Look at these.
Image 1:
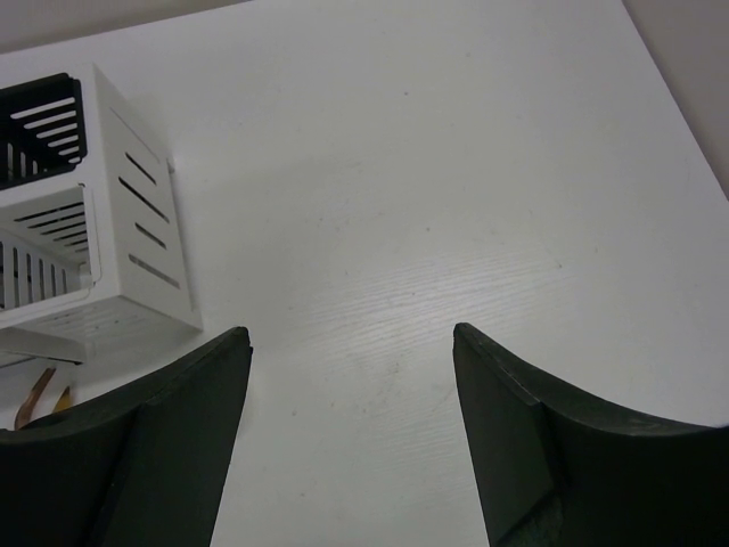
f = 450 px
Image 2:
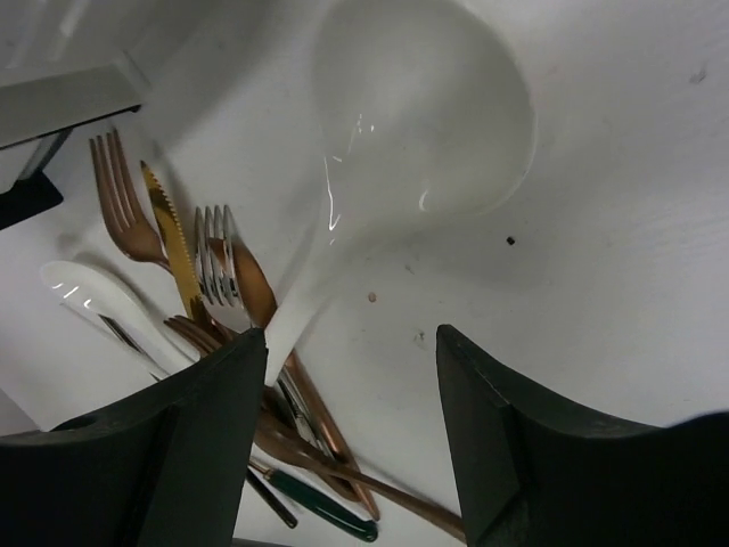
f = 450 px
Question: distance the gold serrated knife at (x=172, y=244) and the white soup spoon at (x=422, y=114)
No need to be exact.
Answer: 13 cm.

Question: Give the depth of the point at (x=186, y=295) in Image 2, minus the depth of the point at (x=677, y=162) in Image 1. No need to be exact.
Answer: -21 cm.

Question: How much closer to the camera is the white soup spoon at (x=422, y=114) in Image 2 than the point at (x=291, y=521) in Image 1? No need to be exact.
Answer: 21 cm.

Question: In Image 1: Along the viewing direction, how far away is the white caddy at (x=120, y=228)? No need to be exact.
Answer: 30 cm.

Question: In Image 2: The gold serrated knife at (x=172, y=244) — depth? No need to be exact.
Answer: 21 cm.

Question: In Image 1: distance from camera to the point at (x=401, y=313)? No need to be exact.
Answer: 40 cm.

